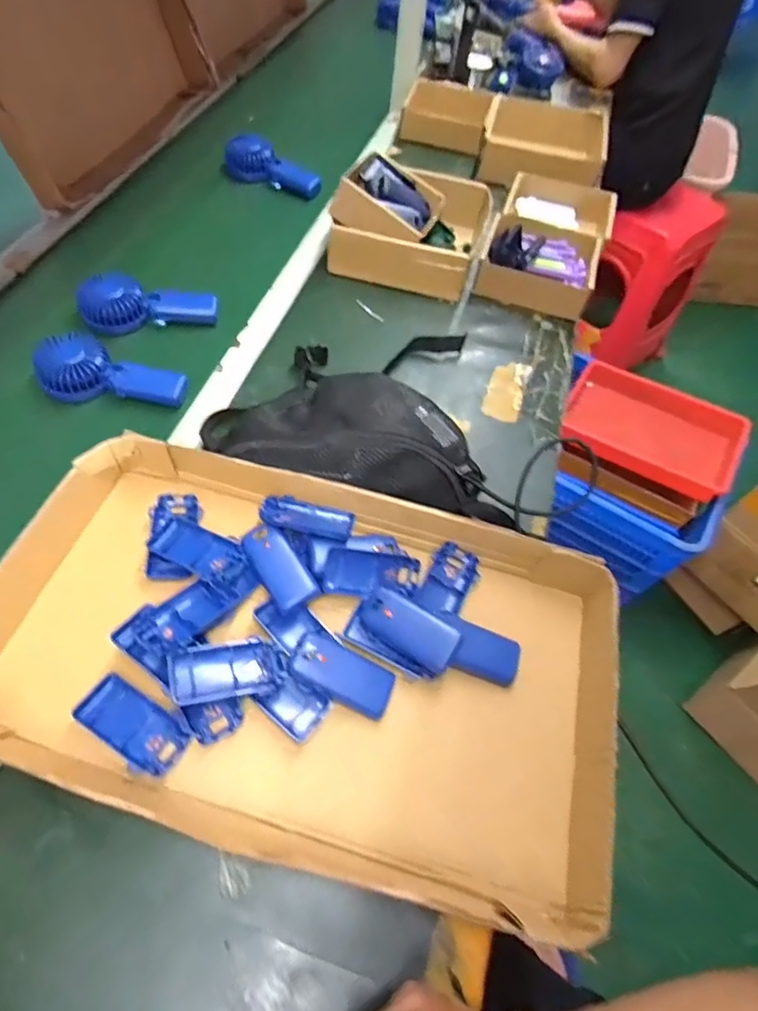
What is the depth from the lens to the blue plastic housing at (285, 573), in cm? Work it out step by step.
Edges: (252, 530), (304, 605)
True span parallel to the image plane ≈ 8.8 cm
Apparent span = √((304 - 252)² + (605 - 530)²) = 91 px
Focal length ≈ 540 px
Distance from the camera = focal length × true span / apparent span = 540 × 8.8 / 91 = 52.2 cm
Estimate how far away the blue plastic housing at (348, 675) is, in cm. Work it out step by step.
Edges: (296, 646), (388, 703)
True span parallel to the image plane ≈ 9.4 cm
Apparent span = √((388 - 296)² + (703 - 646)²) = 108 px
Distance from the camera = focal length × true span / apparent span = 540 × 9.4 / 108 = 47.0 cm
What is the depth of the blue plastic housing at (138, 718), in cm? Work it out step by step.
Edges: (92, 690), (176, 762)
True span parallel to the image plane ≈ 9.1 cm
Apparent span = √((176 - 92)² + (762 - 690)²) = 111 px
Distance from the camera = focal length × true span / apparent span = 540 × 9.1 / 111 = 44.3 cm
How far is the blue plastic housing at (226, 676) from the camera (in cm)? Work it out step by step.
Edges: (168, 679), (282, 663)
True span parallel to the image plane ≈ 9.7 cm
Apparent span = √((282 - 168)² + (679 - 663)²) = 115 px
Distance from the camera = focal length × true span / apparent span = 540 × 9.7 / 115 = 45.5 cm
